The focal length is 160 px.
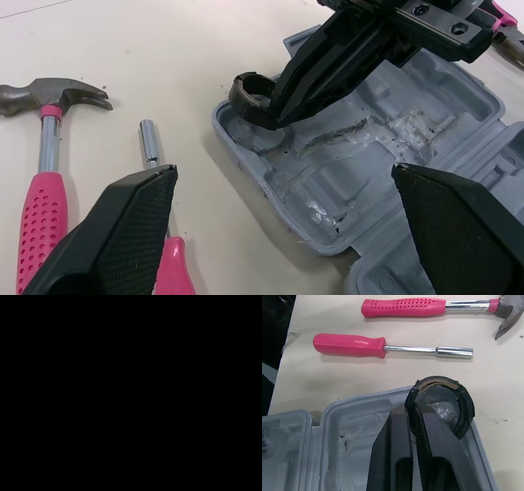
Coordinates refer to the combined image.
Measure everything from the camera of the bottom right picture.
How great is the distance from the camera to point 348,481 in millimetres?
141

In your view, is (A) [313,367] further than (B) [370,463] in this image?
Yes

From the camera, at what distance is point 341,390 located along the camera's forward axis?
186 millimetres

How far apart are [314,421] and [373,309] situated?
15.2 centimetres

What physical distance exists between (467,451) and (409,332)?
0.492ft

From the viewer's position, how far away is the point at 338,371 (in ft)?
0.646

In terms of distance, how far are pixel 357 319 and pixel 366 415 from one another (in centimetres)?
14.6

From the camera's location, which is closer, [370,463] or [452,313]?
[370,463]

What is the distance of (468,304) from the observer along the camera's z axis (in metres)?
0.184

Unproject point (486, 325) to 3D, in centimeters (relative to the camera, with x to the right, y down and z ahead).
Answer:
(10.8, -8.0, 18.4)

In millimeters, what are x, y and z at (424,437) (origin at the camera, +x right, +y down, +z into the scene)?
(13, 18, 66)

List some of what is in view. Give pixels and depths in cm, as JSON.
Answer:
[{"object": "black tape roll", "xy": [465, 411], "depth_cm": 9.6}]

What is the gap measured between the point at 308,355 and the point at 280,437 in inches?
4.36

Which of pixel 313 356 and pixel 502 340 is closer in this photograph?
pixel 502 340

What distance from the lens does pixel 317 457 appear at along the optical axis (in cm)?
13.1

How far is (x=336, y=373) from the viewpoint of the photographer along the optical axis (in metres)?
0.196

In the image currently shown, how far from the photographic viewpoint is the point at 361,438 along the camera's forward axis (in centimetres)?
15.4

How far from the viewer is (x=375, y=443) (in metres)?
0.067
